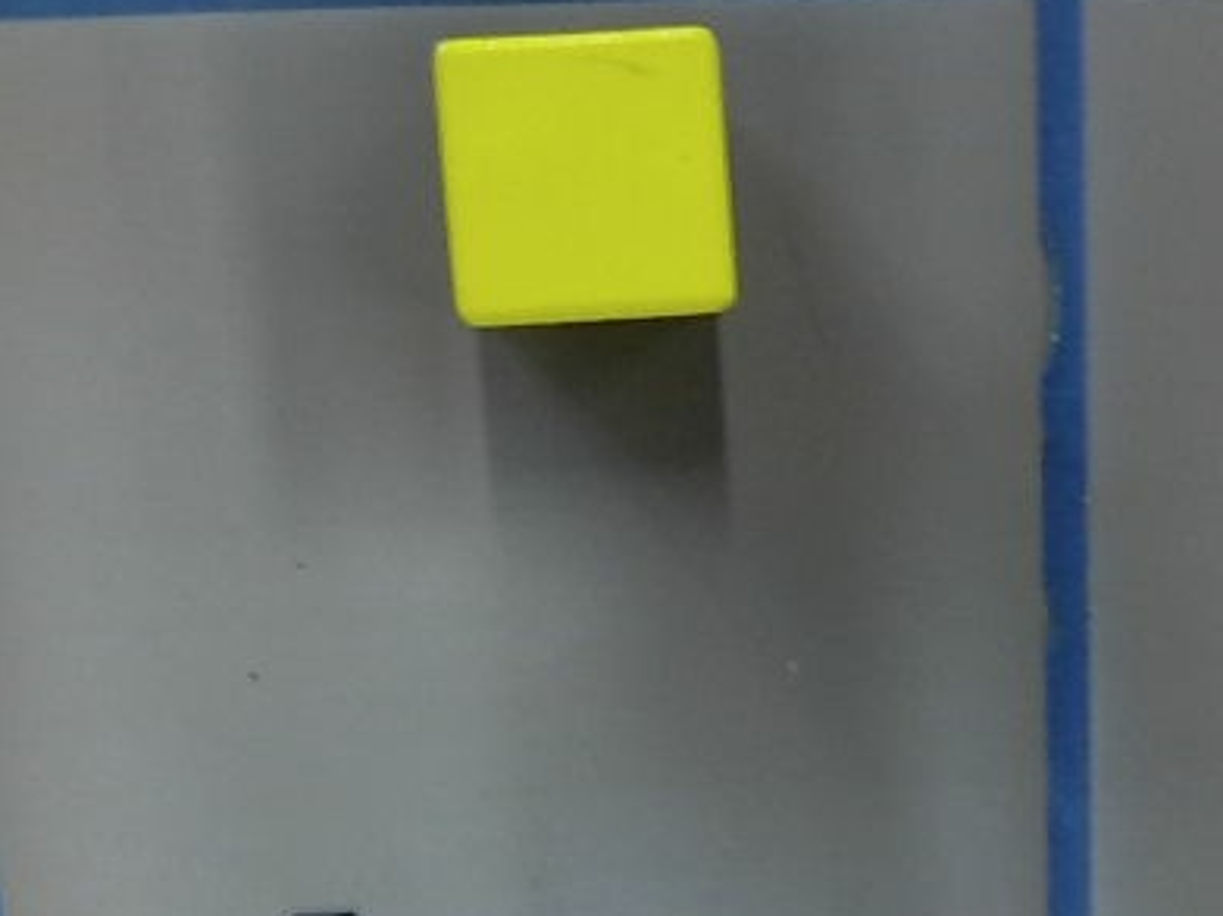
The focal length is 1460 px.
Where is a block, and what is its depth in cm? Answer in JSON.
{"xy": [580, 139], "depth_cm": 25.4}
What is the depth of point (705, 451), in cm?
31.6
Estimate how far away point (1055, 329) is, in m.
0.31
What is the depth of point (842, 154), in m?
0.31
